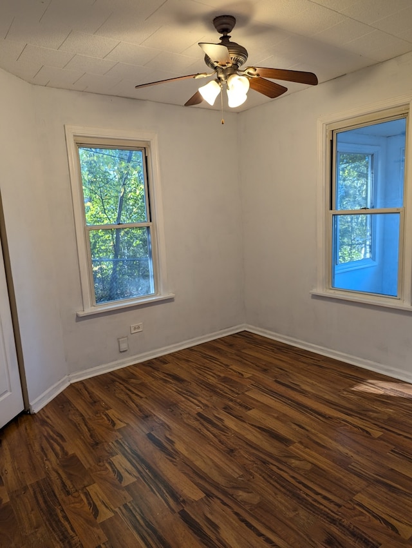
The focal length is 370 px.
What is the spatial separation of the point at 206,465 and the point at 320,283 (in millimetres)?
2146

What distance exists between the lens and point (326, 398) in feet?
9.52

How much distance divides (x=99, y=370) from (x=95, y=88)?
2.54m

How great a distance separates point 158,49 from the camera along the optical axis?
8.26ft

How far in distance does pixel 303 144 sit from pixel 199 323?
2189 mm

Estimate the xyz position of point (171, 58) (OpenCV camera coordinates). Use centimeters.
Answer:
(-25, -155, 268)

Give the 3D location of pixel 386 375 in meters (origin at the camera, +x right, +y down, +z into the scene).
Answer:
(1.56, 0.88, 3.21)

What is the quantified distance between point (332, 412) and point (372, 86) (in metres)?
2.59

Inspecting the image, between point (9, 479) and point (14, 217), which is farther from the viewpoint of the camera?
point (14, 217)

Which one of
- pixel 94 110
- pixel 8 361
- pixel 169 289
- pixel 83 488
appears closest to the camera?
pixel 83 488

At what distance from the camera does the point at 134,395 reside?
312cm

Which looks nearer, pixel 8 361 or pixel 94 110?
pixel 8 361

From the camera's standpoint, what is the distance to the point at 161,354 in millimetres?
3941

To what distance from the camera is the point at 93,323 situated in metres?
3.50

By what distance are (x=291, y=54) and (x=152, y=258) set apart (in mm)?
2192

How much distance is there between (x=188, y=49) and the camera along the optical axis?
100 inches

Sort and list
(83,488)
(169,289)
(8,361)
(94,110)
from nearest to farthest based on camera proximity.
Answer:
(83,488) → (8,361) → (94,110) → (169,289)

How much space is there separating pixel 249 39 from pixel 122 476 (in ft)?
9.27

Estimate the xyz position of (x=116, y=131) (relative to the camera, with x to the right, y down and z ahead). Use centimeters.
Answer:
(-83, -133, 346)

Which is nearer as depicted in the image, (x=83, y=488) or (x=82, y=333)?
(x=83, y=488)

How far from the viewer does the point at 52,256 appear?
3.20 m

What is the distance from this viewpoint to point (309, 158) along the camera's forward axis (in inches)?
142

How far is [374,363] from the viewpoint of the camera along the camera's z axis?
333 centimetres
